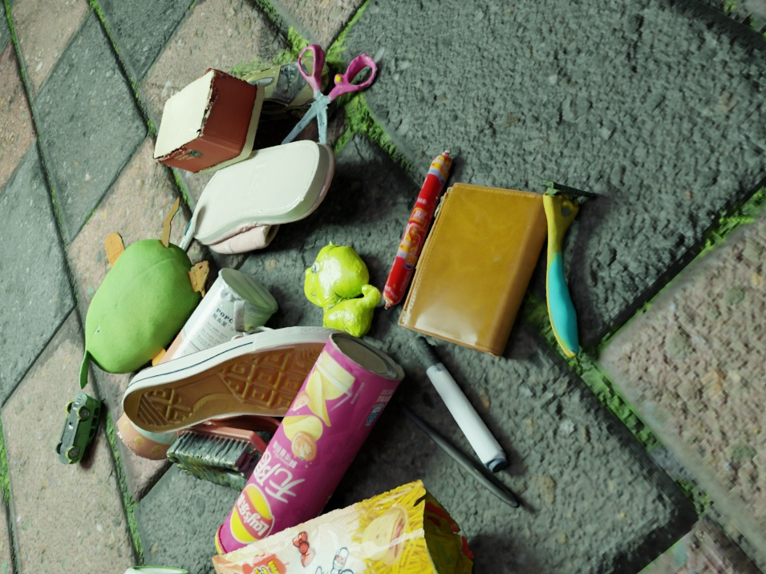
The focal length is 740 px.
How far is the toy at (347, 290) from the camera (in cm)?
69.2
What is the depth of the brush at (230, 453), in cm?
72.1
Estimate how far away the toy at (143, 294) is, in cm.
87.5
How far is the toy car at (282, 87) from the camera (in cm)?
85.9
